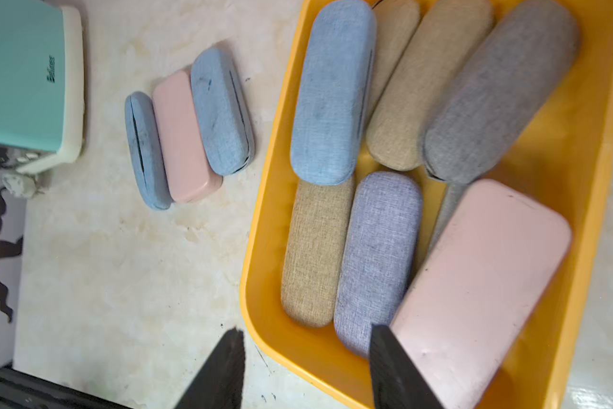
**Where does the yellow tub near (557, 166) sit laterally compared with the fingertips?
[A] left 202 millimetres [B] right 202 millimetres**
B

**Which way should the end effector shift to line up with the pink case near (500, 249), left or right?
[A] left [B] right**
B

**Along the gripper's pointing direction, how far is the fingertip plane from the pink case near (500, 249)?
[A] 117 millimetres [B] 66 millimetres**
A

**How far forward must the end effector still travel before its fingertips come level with the yellow tub near (557, 166)?
[A] 88 millimetres [B] 174 millimetres**
B

